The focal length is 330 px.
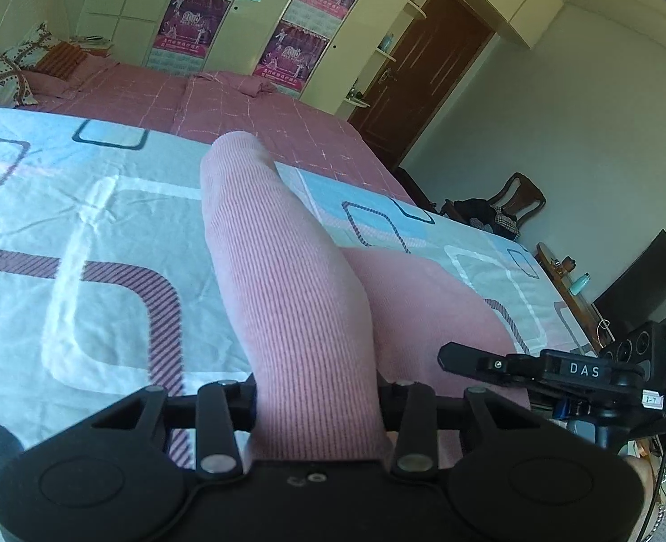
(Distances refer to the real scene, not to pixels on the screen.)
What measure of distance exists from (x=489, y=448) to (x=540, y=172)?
2.88 m

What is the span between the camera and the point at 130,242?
10.38 inches

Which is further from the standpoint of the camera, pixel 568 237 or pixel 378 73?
pixel 378 73

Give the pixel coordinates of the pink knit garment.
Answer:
[280,276]

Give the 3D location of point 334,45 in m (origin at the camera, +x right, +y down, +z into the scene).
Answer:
(0.029, -1.629, 2.014)

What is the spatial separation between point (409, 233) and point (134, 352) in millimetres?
481

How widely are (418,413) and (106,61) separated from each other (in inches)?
78.53

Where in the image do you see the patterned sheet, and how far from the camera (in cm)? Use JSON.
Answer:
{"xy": [79, 218], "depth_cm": 24.6}

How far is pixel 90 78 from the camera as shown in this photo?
101.0cm

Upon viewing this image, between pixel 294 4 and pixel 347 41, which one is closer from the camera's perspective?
pixel 294 4

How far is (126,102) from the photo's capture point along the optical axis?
997 millimetres

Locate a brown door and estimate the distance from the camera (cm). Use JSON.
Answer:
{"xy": [420, 74], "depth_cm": 282.5}

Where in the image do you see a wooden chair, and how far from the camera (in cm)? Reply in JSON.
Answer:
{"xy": [516, 199], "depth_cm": 236.0}

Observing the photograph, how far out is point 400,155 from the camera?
3.56 m

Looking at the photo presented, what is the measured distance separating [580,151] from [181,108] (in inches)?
104.48

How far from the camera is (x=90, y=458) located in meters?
0.05

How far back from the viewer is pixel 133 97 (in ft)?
3.47

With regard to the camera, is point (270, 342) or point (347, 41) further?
point (347, 41)

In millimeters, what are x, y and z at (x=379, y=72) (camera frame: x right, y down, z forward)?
(452, -1853, 2711)

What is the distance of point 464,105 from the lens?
299.2 centimetres

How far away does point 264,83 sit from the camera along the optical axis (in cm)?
155.5
